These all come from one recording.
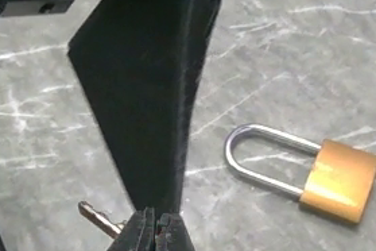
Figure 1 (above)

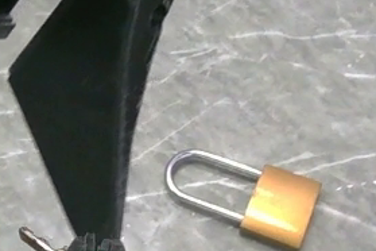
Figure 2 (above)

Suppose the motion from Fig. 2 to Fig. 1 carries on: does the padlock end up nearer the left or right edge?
right
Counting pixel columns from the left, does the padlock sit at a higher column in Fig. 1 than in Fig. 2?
yes
